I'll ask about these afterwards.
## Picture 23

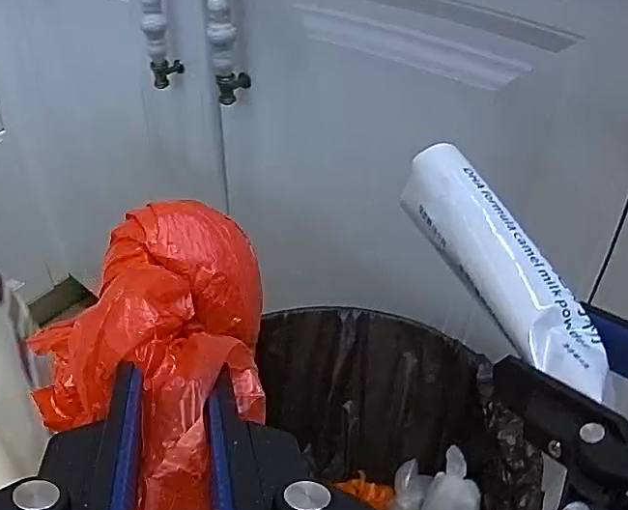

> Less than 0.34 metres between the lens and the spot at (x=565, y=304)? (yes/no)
Yes.
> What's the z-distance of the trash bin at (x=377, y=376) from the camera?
0.466 metres.
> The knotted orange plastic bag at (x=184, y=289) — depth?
0.132 metres.
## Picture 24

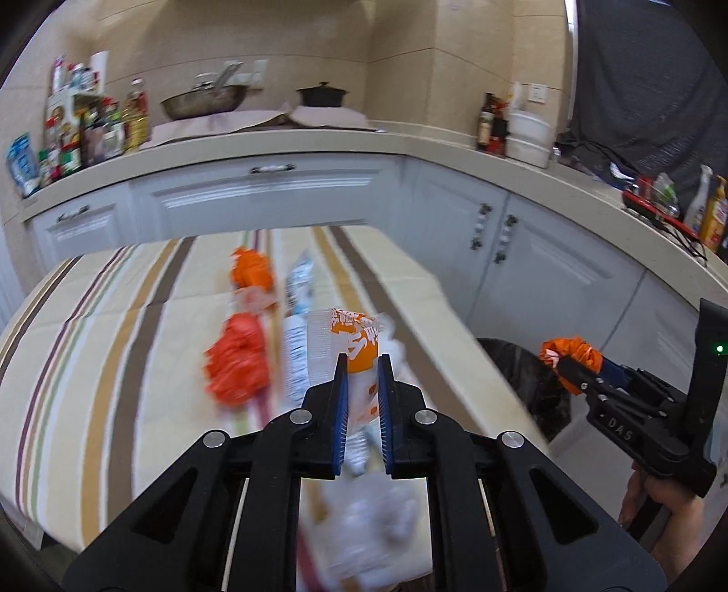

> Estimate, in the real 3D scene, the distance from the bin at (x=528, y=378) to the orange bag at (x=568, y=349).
0.403 metres.
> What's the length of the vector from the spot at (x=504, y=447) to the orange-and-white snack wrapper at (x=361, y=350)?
0.075 metres.
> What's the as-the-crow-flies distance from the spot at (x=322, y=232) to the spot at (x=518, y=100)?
1.013 metres.
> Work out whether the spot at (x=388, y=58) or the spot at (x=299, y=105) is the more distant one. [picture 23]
The spot at (x=299, y=105).
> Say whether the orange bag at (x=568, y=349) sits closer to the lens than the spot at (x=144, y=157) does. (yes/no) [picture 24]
Yes.
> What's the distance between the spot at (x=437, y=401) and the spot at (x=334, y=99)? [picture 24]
1.017 metres.
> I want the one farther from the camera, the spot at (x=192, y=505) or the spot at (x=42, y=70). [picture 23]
The spot at (x=42, y=70).
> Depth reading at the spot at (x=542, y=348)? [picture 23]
0.174 metres.
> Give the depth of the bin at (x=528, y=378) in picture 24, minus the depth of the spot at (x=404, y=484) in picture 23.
0.112 metres.
